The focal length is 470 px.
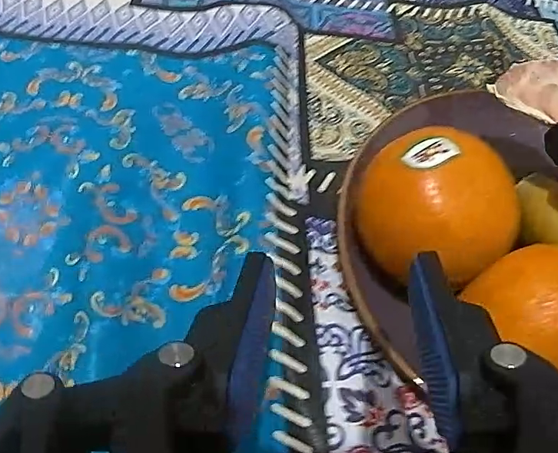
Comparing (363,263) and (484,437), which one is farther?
(363,263)

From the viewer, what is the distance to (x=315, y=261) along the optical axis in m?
0.197

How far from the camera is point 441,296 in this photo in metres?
0.097

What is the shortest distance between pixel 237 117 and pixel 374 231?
100 mm

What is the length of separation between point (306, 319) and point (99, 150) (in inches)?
4.92

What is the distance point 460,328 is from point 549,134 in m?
0.121

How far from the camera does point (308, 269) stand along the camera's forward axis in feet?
0.632

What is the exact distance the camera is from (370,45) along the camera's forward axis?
12.08 inches

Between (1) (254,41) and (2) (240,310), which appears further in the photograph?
(1) (254,41)

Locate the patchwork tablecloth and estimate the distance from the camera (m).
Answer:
[52, 188], 0.199 m

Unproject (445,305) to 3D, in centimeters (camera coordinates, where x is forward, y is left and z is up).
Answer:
(9.4, -3.4, -1.7)

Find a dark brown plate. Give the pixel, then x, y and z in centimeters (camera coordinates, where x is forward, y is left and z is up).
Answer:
(381, 319), at (17.8, -3.8, -3.6)

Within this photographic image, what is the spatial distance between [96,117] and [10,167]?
2.11 inches

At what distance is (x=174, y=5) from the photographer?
0.293 m

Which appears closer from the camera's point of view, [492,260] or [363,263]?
[492,260]

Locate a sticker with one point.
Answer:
(431, 153)

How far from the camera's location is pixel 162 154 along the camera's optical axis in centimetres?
22.8

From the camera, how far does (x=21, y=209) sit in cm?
18.9

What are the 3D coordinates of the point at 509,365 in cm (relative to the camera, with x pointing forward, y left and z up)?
(7.3, -3.8, -2.5)

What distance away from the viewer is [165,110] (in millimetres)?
246
